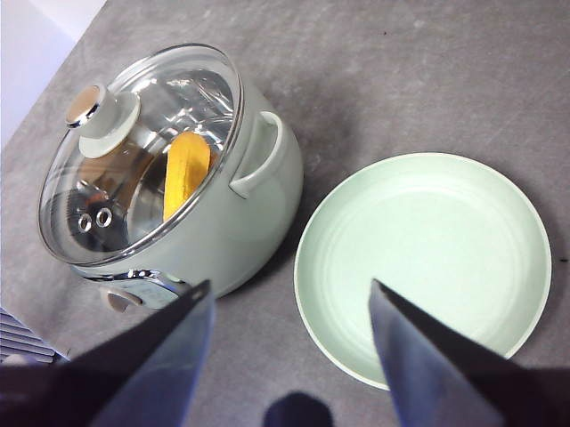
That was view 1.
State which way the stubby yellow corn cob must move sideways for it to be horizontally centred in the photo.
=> Right.
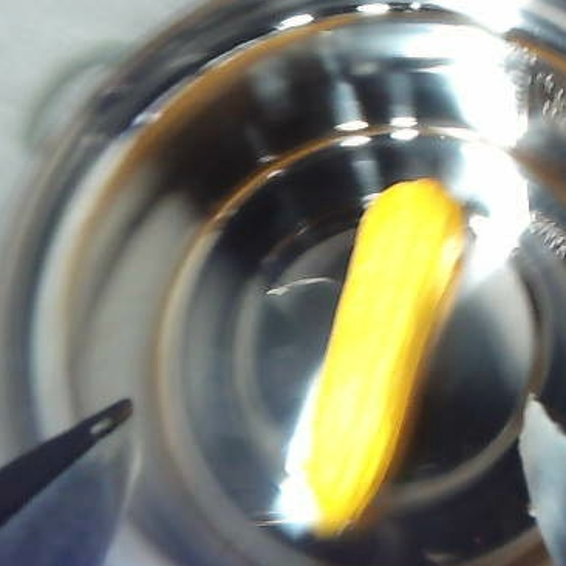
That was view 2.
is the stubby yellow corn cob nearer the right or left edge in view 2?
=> Right.
